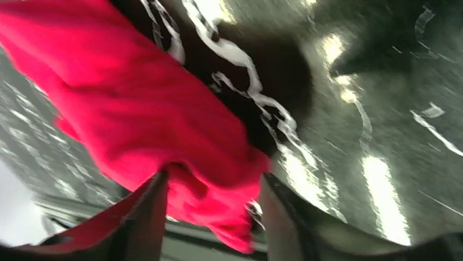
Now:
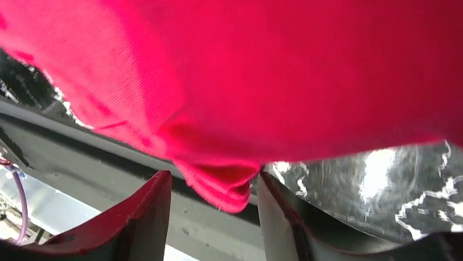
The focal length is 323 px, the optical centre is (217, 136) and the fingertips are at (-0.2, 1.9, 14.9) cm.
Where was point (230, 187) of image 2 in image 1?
[239, 236]
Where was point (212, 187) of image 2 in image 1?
[229, 238]
